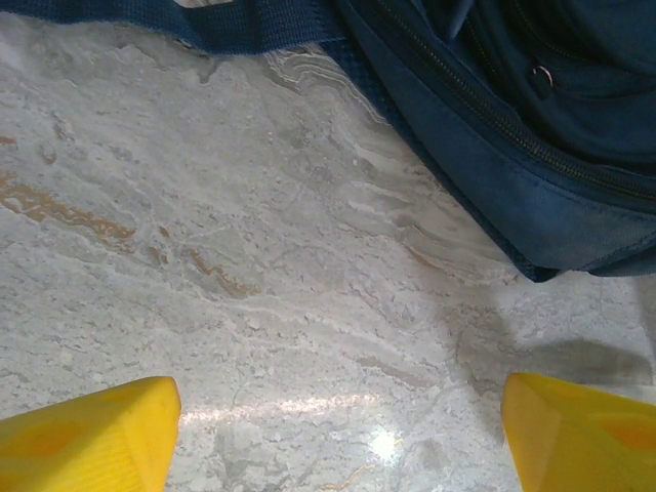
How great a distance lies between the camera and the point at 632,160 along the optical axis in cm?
16.6

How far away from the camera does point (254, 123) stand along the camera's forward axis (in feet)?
0.557

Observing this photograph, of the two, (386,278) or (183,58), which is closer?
(183,58)

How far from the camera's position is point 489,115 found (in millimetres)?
142

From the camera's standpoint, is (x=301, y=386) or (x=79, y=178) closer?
(x=79, y=178)

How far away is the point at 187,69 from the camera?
15.9 cm

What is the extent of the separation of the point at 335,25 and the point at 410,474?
0.700 feet

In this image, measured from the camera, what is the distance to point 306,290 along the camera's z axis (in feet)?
0.591

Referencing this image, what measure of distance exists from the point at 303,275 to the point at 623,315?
0.729ft

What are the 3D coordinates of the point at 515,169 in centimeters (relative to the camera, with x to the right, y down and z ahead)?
(6.8, -2.9, 15.0)

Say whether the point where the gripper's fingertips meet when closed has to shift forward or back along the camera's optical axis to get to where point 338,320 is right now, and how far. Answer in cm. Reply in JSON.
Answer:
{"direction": "forward", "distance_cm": 9.3}

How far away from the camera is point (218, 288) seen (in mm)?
166

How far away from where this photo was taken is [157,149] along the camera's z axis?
0.156 m

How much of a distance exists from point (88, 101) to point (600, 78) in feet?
0.648

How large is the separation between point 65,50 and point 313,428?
0.182 m

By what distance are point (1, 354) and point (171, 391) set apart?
0.093 m

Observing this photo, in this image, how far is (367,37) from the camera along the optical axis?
0.503 ft

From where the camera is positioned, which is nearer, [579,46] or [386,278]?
[579,46]

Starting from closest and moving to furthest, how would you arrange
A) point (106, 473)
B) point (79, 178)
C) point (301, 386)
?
point (106, 473), point (79, 178), point (301, 386)

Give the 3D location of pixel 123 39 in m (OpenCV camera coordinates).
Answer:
(-0.079, -0.079, 0.151)

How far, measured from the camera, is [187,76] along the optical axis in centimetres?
15.9

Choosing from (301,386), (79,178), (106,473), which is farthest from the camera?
(301,386)

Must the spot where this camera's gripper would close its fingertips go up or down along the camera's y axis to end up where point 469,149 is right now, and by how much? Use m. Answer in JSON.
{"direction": "up", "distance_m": 0.073}

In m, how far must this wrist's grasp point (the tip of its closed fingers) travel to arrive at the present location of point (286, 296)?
0.088

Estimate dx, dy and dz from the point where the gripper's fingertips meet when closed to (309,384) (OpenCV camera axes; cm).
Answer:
(-1.2, 2.7, 8.9)

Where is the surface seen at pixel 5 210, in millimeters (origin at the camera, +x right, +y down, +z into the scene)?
(-114, -13, 139)

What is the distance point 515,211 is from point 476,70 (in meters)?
0.059
